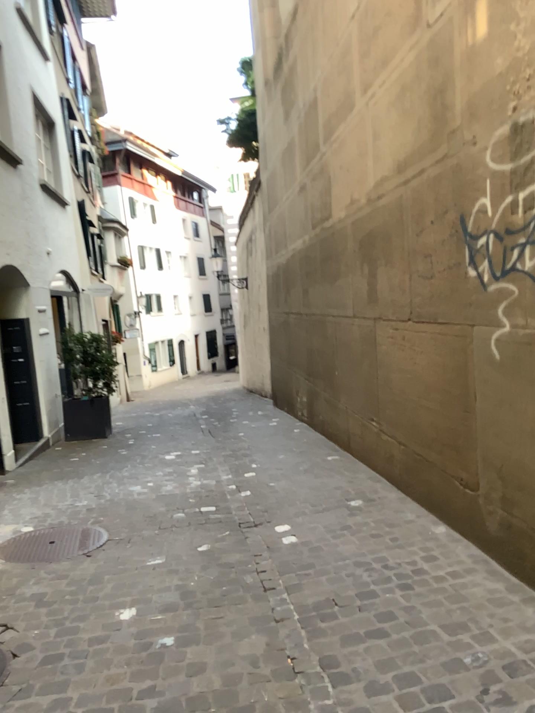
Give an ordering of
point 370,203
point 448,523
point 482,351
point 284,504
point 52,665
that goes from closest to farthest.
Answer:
point 52,665, point 482,351, point 448,523, point 284,504, point 370,203

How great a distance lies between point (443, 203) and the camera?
3.30 metres

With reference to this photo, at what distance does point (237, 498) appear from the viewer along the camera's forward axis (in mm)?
4586

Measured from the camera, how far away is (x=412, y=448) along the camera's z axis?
4125mm

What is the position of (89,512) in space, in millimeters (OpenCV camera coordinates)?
(-1349, 1248, 4527)

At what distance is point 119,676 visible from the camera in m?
2.27

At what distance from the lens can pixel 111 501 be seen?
4.78m

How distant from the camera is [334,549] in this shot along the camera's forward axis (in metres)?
3.38

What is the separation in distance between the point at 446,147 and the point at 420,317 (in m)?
1.04

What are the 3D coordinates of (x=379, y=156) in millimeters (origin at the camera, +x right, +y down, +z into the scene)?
(830, -1421, 4379)

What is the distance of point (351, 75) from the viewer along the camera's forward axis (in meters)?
4.99

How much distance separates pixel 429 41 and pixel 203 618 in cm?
323

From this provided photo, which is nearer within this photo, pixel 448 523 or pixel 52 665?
pixel 52 665

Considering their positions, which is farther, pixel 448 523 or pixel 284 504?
pixel 284 504

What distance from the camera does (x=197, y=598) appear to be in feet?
9.47

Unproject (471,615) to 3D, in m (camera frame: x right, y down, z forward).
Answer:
(0.85, 1.11, 2.48)

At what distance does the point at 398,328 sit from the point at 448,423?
97cm

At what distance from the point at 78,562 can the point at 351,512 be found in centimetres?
175

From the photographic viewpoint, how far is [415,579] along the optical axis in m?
2.87

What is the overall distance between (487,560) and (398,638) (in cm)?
84

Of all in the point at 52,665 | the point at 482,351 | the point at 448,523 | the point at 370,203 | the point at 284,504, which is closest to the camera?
the point at 52,665

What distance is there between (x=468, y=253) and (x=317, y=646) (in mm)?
1928
